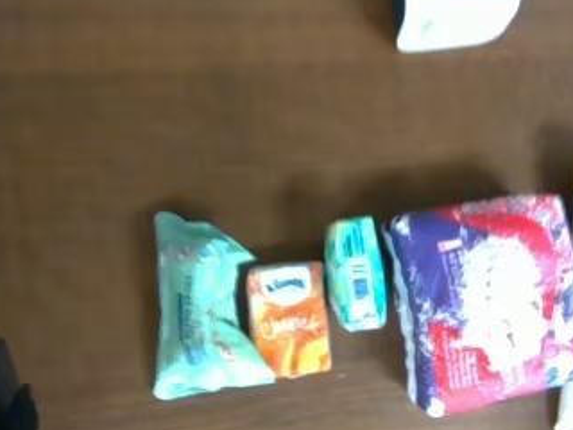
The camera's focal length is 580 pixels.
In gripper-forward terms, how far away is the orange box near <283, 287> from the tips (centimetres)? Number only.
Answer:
25.9
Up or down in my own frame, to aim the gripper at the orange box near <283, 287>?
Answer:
down
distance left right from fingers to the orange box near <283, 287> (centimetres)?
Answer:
left by 1.7
